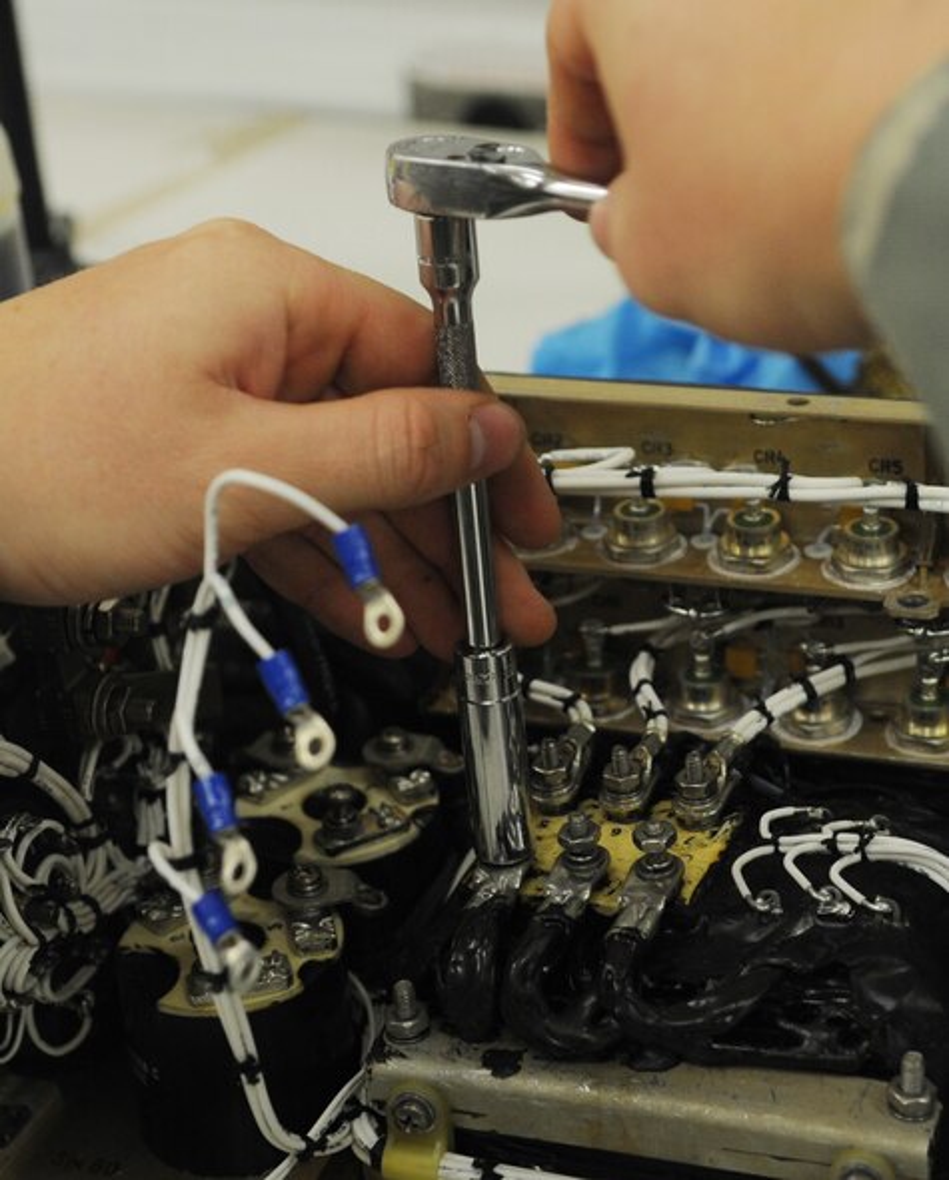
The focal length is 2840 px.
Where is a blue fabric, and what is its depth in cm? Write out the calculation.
Pixel: (672, 356)
Edges: (540, 344), (856, 372)
Size in the image = sqrt((856 - 540)^2 + (372 - 344)^2) = 317 px
True size ≈ 16.9 cm
Depth = focal length * true size / size in the image = 2840 * 16.9 / 317 = 151.4 cm
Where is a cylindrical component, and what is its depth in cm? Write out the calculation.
Pixel: (460, 374)
Edges: (444, 218), (484, 645)
Size in the image = sqrt((484 - 444)^2 + (645 - 218)^2) = 429 px
True size ≈ 13.0 cm
Depth = focal length * true size / size in the image = 2840 * 13.0 / 429 = 86.1 cm
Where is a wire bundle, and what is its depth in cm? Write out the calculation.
Pixel: (220, 805)
Edges: (262, 476), (274, 1177)
Size in the image = sqrt((274 - 262)^2 + (1177 - 476)^2) = 701 px
True size ≈ 19.3 cm
Depth = focal length * true size / size in the image = 2840 * 19.3 / 701 = 78.2 cm
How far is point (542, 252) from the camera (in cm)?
193.4
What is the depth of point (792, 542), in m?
1.00
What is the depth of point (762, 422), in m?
0.99
